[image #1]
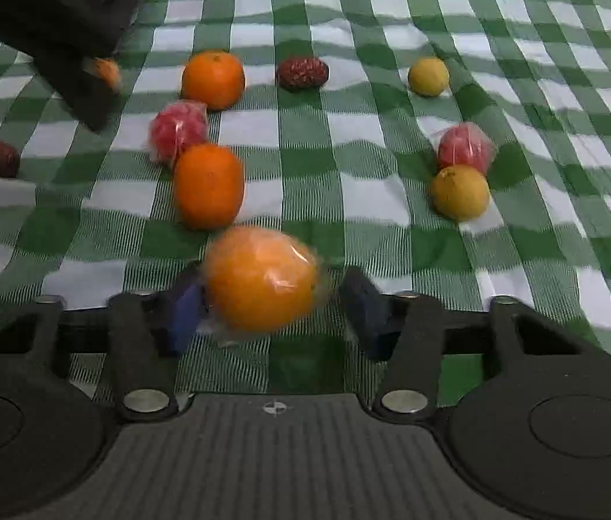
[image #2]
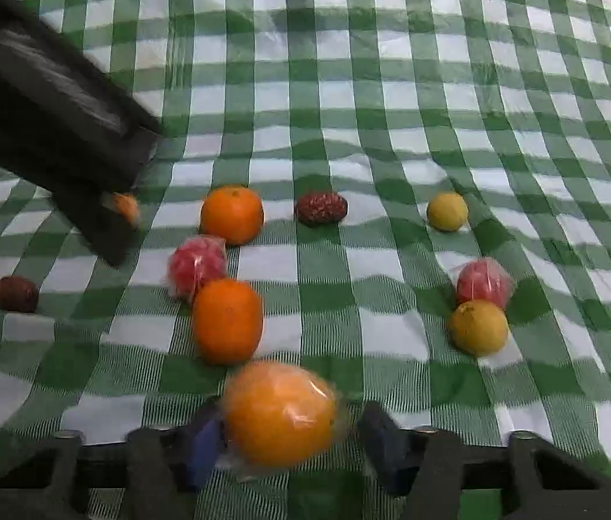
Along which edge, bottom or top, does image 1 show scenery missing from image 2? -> Bottom
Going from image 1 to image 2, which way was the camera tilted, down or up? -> Up
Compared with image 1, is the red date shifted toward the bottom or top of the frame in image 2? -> Bottom
